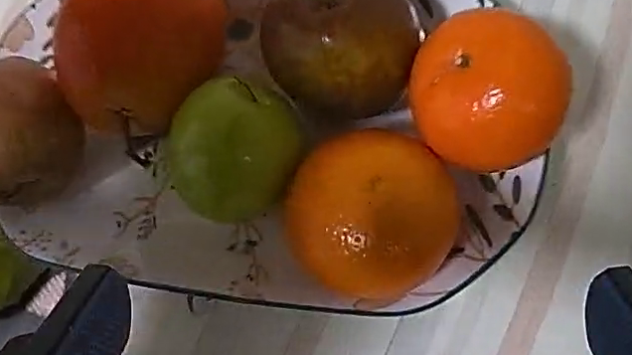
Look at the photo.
How far away does the orange at [373, 207] sit from the point where this was shot? about 20.5cm
How much jaw opening does the orange at [373, 207] require? about 6.0cm
Does the green apple at [236, 143] measure wider than 2cm across? Write 1 for yes and 0 for no. 1
I'm trying to tell which is farther from the camera, the green apple at [236, 143] or the patterned oval plate. the patterned oval plate
